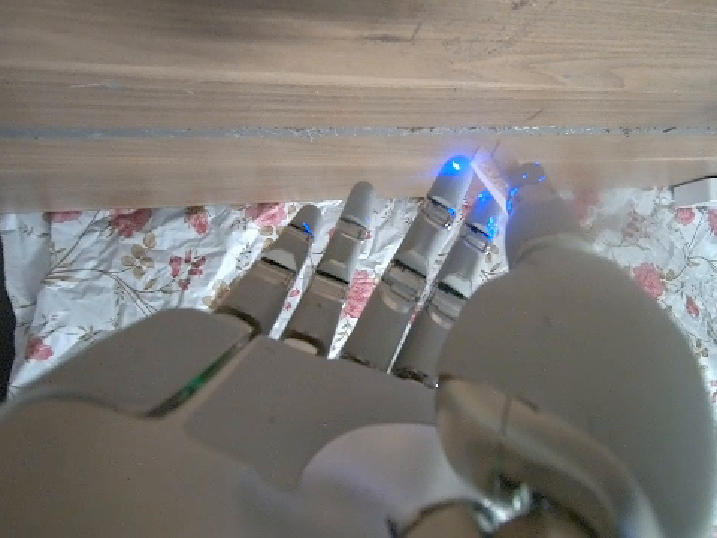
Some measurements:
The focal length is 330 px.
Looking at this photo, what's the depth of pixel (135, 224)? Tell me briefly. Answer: About 0.538 m from the camera.
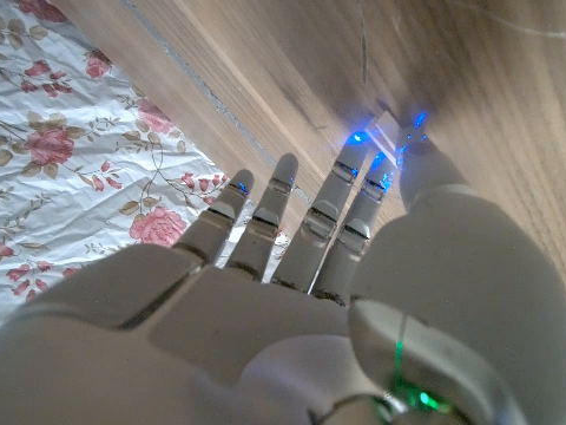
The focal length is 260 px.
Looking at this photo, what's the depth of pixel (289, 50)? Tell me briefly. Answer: About 0.150 m from the camera.
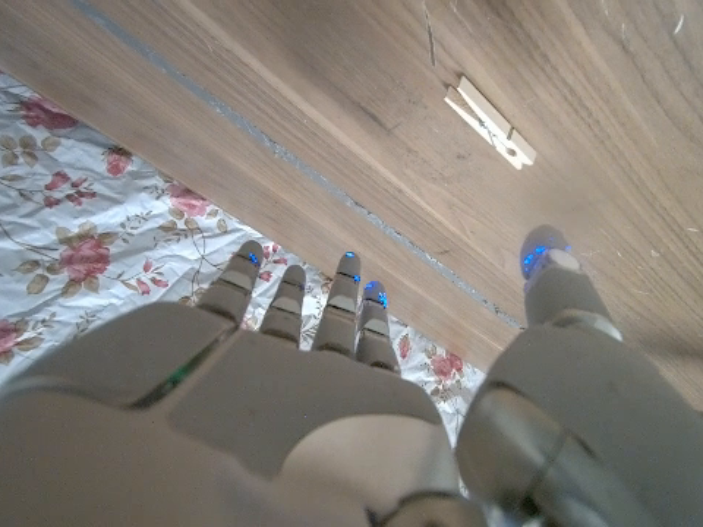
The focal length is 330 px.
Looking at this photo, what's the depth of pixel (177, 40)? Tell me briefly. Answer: About 0.277 m from the camera.
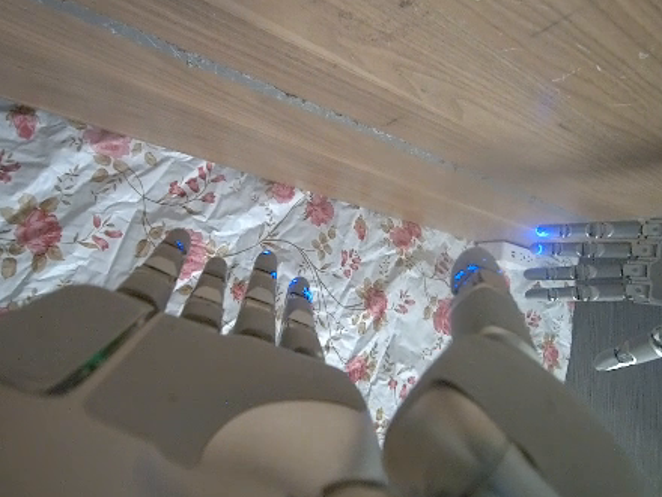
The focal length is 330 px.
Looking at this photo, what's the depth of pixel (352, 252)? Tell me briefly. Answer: About 0.646 m from the camera.
